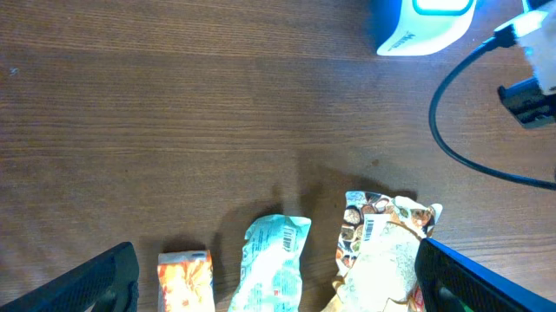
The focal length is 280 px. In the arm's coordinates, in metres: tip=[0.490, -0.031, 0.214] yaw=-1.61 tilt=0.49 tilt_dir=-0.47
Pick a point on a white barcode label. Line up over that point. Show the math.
White barcode label: at (288, 242)
Spot straight below the gripper: (233, 184)
Offset right in the picture ~ 0.054 m
Offset up in the picture ~ -0.056 m
Picture right, in the arm's axes = (cos(yaw), sin(yaw)) = (cos(-1.61), sin(-1.61)) = (-0.039, -0.999)
Picture up, in the arm's axes = (-sin(yaw), cos(yaw)) = (0.999, -0.039)
Move = offset right * picture right + offset up * picture up = 0.054 * (-0.039, -0.999) + (-0.056) * (0.999, -0.039) = (-0.058, -0.052) m
Target = tip + move = (0.490, -0.031) + (-0.058, -0.052) = (0.432, -0.083) m
Length of the move = sqrt((-0.058)**2 + (-0.052)**2) = 0.078 m
Lined up before the move (within 0.02 m)? 0.078 >= 0.02, so no
